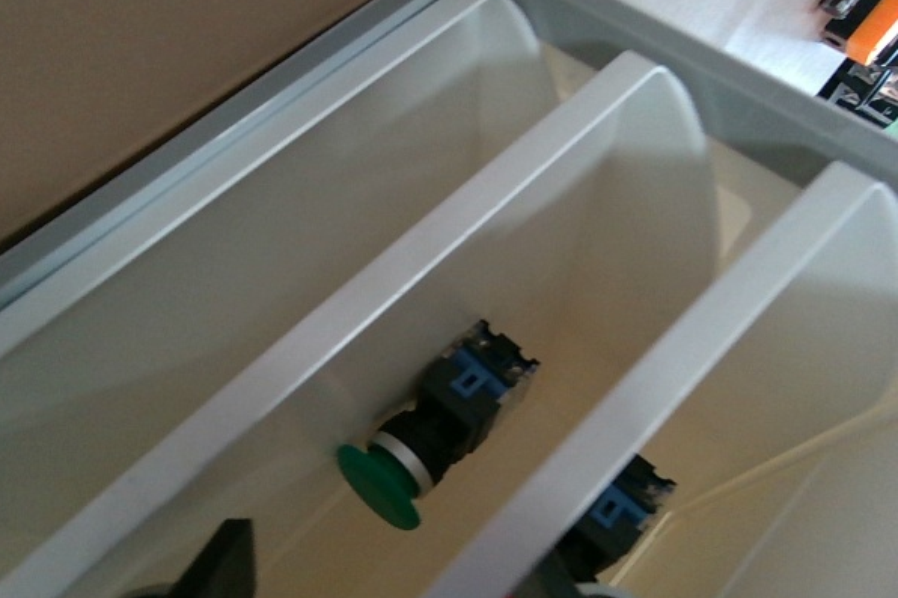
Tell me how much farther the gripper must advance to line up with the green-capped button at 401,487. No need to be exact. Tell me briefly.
4 cm forward.
